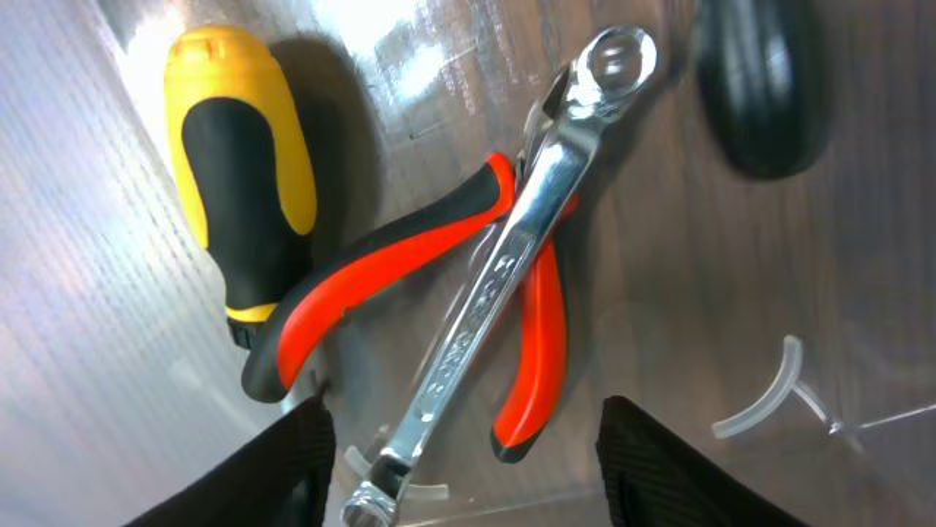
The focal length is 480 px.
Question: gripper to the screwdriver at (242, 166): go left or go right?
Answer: Left

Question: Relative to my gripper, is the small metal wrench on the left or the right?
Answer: Right

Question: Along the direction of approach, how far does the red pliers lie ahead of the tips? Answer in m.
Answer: 0.028 meters

